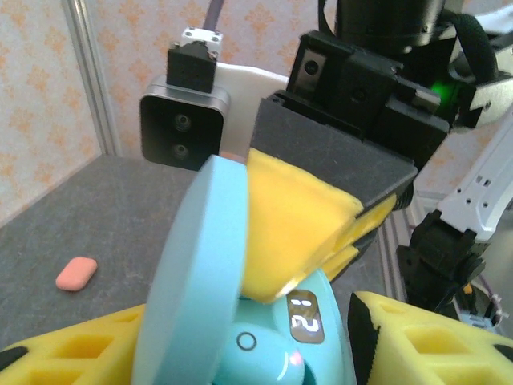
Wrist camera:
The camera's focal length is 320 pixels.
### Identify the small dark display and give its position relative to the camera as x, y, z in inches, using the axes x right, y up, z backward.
(0.5, -1.2, -3.1)

